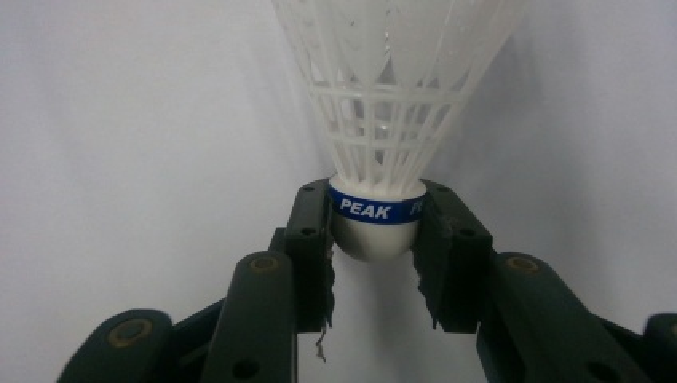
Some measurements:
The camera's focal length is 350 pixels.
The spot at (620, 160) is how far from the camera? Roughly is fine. 11 cm
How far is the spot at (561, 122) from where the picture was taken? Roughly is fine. 11 cm
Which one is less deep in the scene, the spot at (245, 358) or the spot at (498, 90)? the spot at (245, 358)
